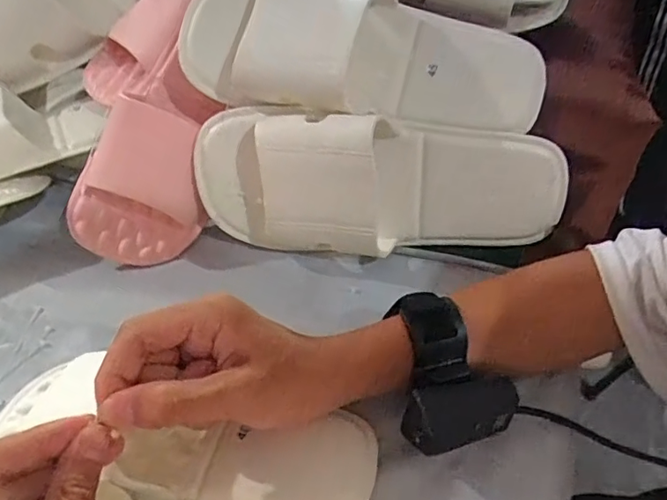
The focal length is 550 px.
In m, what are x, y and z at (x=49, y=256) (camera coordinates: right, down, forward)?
(-0.236, 0.006, 0.463)

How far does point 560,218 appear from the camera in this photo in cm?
43.0

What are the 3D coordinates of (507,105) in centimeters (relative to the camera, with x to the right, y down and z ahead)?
(14.8, -12.3, 46.0)

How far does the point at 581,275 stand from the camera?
0.353m

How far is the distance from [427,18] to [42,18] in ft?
1.112

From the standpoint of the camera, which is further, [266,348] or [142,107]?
[142,107]

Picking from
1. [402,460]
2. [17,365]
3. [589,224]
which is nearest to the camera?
[402,460]

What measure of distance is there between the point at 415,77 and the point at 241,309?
0.836 ft

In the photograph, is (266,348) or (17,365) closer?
(266,348)

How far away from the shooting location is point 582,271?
35.6 centimetres

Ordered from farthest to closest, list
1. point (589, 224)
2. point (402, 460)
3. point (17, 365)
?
1. point (589, 224)
2. point (17, 365)
3. point (402, 460)

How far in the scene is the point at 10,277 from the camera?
0.453 meters

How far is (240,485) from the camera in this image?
1.000 ft

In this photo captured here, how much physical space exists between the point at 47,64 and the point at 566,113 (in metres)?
0.469

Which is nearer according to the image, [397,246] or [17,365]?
[17,365]

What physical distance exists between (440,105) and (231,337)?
0.281 meters

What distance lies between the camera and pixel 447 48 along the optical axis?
0.426m

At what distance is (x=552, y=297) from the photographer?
34.9 centimetres

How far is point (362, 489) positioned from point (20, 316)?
290 millimetres

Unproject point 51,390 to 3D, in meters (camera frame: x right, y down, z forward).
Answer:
(-0.184, 0.092, 0.364)

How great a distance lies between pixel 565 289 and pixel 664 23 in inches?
23.11

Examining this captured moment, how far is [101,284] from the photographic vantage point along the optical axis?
444mm

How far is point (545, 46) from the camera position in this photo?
52.5 cm
